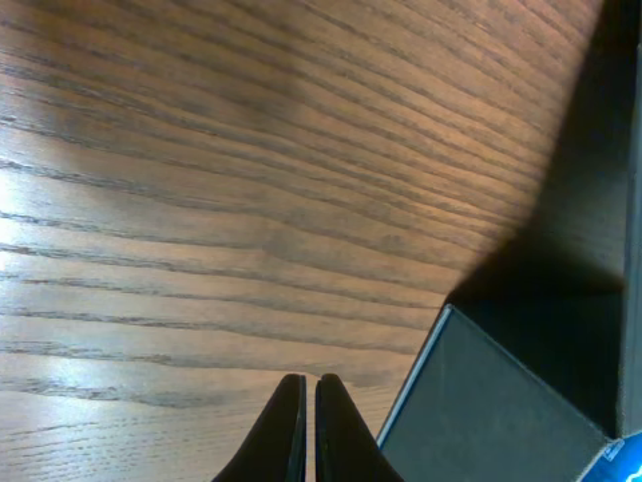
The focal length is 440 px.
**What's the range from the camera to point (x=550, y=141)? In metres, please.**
0.185 m

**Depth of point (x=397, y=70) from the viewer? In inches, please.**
5.3 in

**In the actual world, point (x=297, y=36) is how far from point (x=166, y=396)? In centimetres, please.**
12.8 cm

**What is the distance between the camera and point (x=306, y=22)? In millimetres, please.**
114 mm

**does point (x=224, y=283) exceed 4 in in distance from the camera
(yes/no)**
Yes

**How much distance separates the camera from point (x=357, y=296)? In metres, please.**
0.176 m

